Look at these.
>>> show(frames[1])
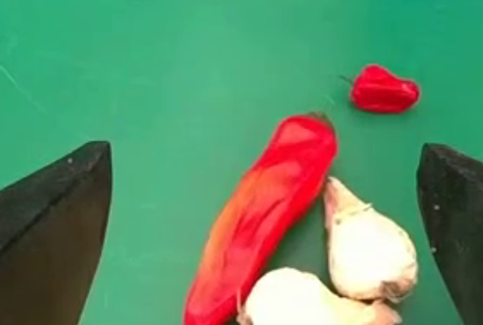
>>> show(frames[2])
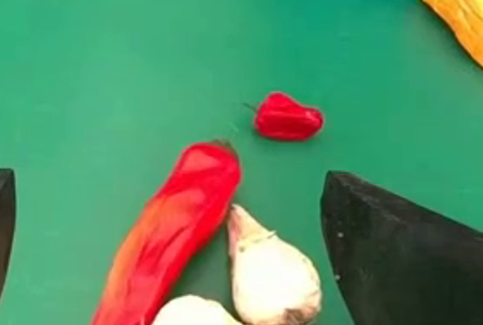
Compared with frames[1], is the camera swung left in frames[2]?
No.
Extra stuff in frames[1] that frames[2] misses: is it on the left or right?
Left.
